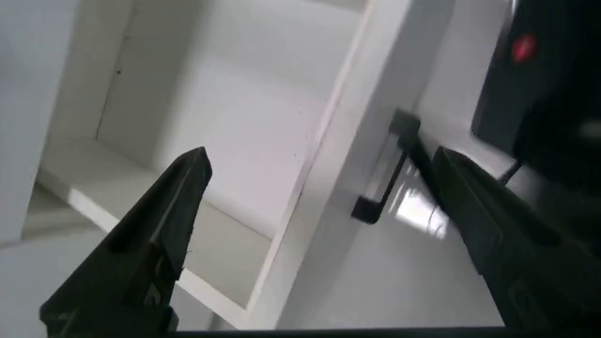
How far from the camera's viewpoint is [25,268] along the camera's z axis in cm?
30.1

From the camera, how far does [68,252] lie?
334 millimetres

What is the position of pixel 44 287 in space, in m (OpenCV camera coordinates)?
(-0.269, 0.121, 0.327)

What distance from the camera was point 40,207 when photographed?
0.973 ft

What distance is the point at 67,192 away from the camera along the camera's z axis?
1.034 ft

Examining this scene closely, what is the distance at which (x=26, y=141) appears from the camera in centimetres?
25.7

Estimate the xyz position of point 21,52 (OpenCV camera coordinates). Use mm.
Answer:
(-208, -92, 231)

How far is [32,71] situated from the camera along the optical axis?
0.793 feet

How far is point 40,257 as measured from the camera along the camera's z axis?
1.016 ft

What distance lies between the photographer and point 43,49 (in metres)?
0.24

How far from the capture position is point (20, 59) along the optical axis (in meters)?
0.23
